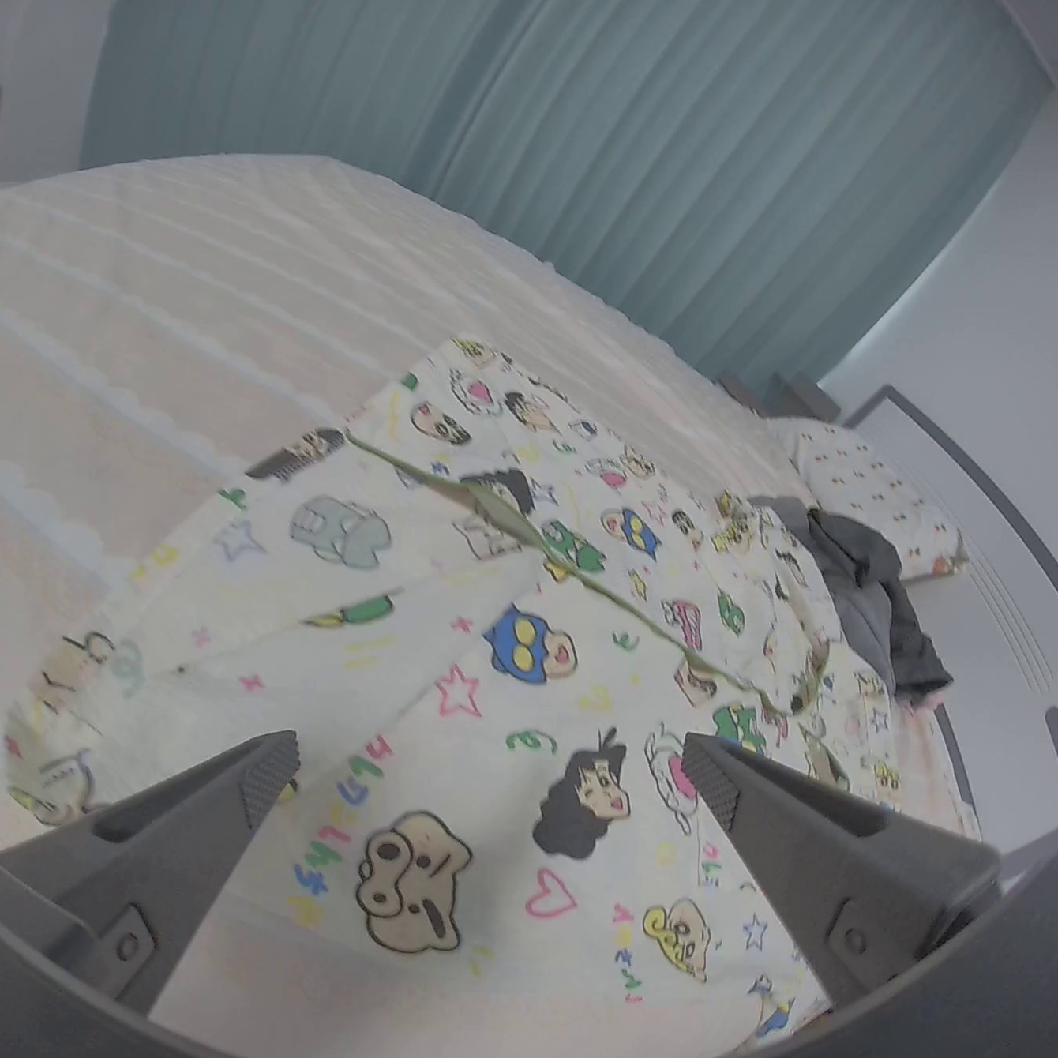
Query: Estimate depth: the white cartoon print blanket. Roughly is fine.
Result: 7 inches
